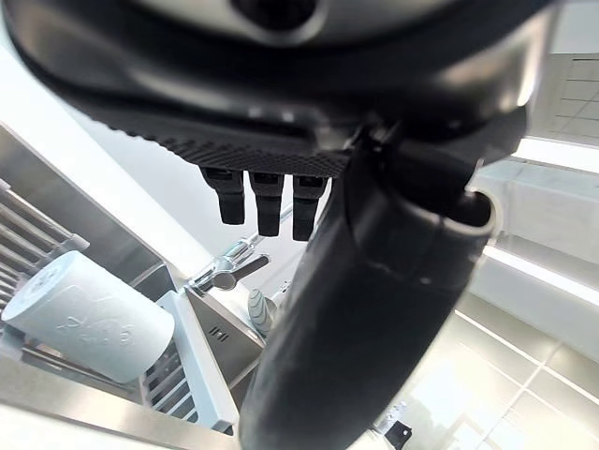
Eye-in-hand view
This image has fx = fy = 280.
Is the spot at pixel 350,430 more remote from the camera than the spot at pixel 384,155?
Yes
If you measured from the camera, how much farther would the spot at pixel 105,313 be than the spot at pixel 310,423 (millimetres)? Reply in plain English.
That's about 191 mm.
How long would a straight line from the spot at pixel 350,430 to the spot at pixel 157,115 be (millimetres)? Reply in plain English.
Somewhere around 89 mm.
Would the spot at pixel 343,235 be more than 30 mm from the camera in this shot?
Yes
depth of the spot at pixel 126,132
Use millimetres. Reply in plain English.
I'd say 63 mm.
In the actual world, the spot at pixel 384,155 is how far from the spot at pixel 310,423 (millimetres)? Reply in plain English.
Around 71 mm.
